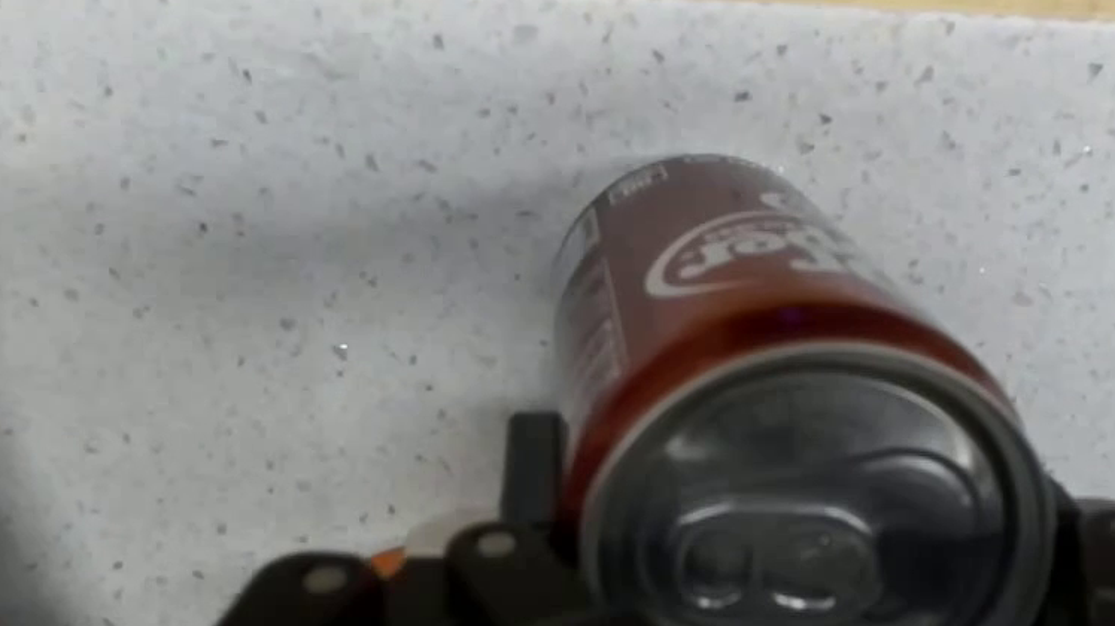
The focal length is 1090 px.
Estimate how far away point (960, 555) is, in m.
0.123
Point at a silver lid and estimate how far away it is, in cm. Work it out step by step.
Location: (819, 513)
Opposite edges: (585, 522), (1050, 528)
Size in the image = √((1050 - 585)² + (528 - 522)²) = 465 px
True size ≈ 5.6 cm
Distance = focal length · true size / size in the image = 1090 · 5.6 / 465 = 13.1 cm
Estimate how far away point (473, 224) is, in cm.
21.6
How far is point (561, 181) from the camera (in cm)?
21.3
